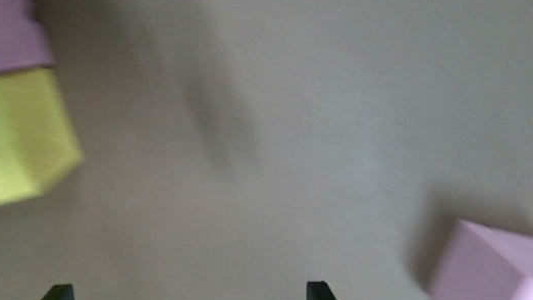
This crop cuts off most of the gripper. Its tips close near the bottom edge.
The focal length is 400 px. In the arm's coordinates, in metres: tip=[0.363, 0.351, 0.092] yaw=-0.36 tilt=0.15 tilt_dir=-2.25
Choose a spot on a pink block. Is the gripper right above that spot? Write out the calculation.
Pink block: pixel (492, 298)
Where the gripper would land: (206, 198)
Offset right in the image ≈ 0.159 m
Offset up in the image ≈ -0.039 m
Image right, in the arm's axes = (cos(yaw), sin(yaw)) = (cos(-0.36), sin(-0.36)) = (0.936, -0.352)
Image up, in the arm's axes = (-sin(yaw), cos(yaw)) = (0.352, 0.936)
Move = offset right × image right + offset up × image up = 0.159 × (0.936, -0.352) + (-0.039) × (0.352, 0.936) = (0.135, -0.092) m
New position = tip + move = (0.363, 0.351) + (0.135, -0.092) = (0.498, 0.259) m
Distance to move = √(0.135² + (-0.092)²) = 0.163 m
Lined up (within 0.02 m)? 0.163 ≥ 0.02, so no
